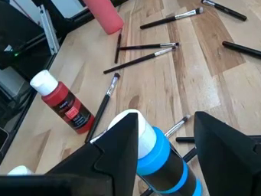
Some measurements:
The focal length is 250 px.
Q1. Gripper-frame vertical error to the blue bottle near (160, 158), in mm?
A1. Shift 55 millimeters down to line up.

